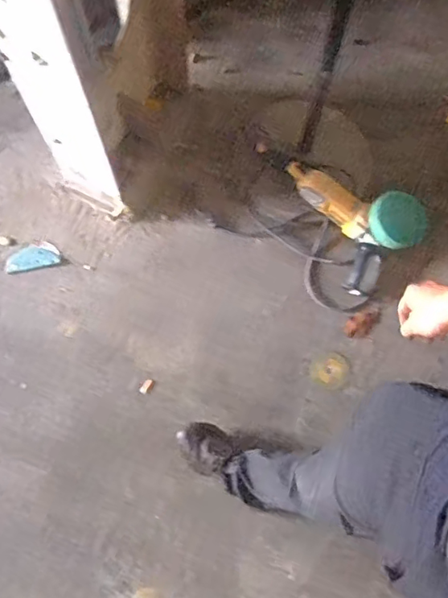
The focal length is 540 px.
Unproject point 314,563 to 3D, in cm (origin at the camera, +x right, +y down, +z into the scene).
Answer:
(20.8, 61.1, 130.6)

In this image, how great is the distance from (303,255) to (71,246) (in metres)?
0.667

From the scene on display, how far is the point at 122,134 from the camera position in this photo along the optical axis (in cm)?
150.9

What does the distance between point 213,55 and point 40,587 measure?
158.3cm

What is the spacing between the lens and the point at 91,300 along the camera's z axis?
1496 millimetres

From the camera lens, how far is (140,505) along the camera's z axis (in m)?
1.333

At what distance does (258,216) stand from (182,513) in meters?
0.813

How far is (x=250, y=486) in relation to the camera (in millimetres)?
1197

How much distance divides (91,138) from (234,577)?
107.7cm

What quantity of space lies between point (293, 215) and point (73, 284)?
0.659 meters

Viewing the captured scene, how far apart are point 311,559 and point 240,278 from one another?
0.720 m

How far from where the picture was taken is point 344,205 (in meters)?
1.476

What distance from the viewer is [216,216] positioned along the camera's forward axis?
1572 mm

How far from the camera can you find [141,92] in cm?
147.7

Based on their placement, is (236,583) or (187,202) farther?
(187,202)

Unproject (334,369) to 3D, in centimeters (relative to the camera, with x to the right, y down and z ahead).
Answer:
(29.2, 17.9, 144.7)

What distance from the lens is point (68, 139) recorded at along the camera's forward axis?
130.5cm

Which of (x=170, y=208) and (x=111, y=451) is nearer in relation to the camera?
(x=111, y=451)

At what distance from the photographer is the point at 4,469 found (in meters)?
1.356

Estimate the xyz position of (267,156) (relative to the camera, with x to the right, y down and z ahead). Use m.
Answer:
(0.125, -0.424, 1.559)
